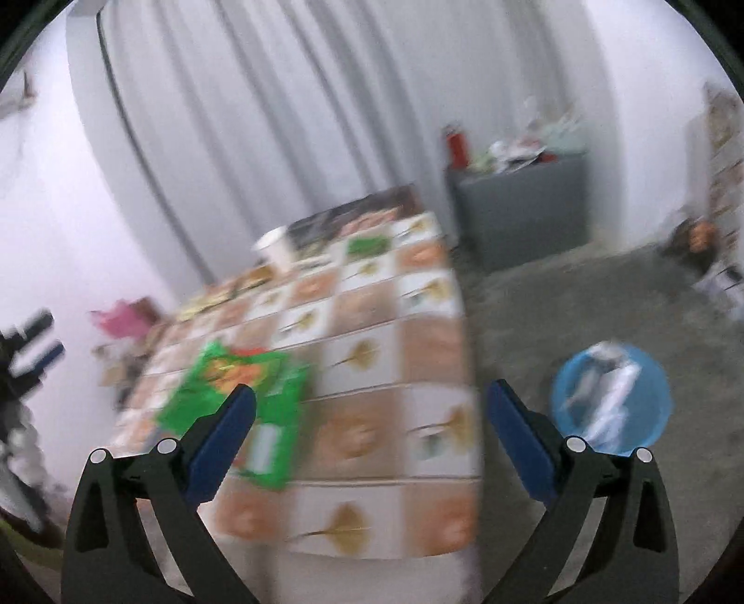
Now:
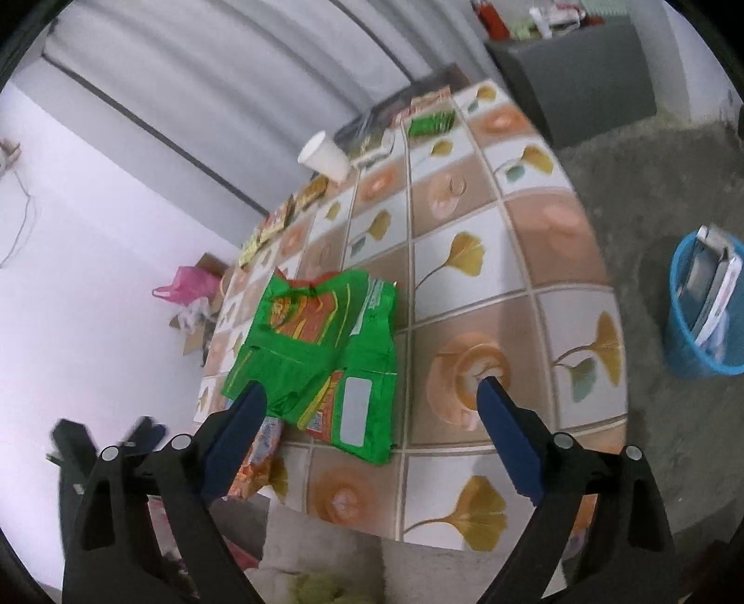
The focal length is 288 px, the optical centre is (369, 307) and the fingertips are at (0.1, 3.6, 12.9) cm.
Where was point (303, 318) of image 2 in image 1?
[232, 377]
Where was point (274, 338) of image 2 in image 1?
[204, 388]
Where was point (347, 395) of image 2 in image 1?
[260, 437]
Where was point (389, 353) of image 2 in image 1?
[295, 413]
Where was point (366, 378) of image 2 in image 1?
[275, 428]
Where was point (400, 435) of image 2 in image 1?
[295, 471]
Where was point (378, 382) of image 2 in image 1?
[283, 432]
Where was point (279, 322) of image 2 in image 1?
[211, 377]
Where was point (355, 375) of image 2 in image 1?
[268, 425]
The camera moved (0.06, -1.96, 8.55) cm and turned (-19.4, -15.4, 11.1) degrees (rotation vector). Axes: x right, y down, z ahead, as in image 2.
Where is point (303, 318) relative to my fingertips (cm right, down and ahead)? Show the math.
In image 1: (232, 377)
Lens distortion: too large to triangulate
Depth by eye ≈ 30.2 cm
Right of the camera ≈ -7.1 cm
Down from the camera ≈ 1.1 cm
Offset = (right, down, depth) - fingertips = (-7.1, 1.1, 30.2) - (0.1, 3.6, 12.9) = (-7.2, -2.5, 17.3) cm
Is that point where the fingertips would close? no
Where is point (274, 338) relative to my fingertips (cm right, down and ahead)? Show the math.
In image 1: (204, 388)
Lens distortion: too large to triangulate
Depth by eye ≈ 29.9 cm
Right of the camera ≈ -10.4 cm
Down from the camera ≈ 3.4 cm
Offset = (right, down, depth) - fingertips = (-10.4, 3.4, 29.9) - (0.1, 3.6, 12.9) = (-10.5, -0.2, 17.0) cm
Is that point where the fingertips would close? no
